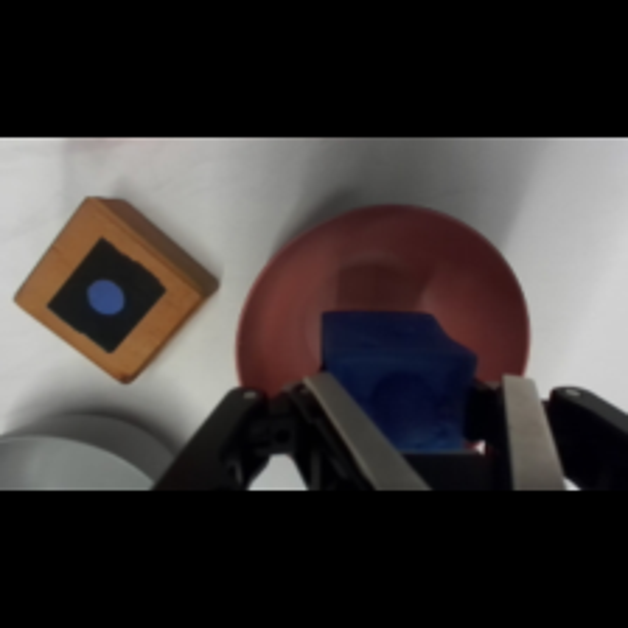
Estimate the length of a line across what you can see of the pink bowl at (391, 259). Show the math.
Physical span ≈ 15.6 cm
Edge pixels: (248, 305), (519, 288)
Span in the image = √((519 − 248)² + (305 − 288)²) = 272 px
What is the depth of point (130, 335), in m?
0.217
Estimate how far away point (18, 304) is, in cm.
21.2
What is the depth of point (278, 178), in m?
0.232
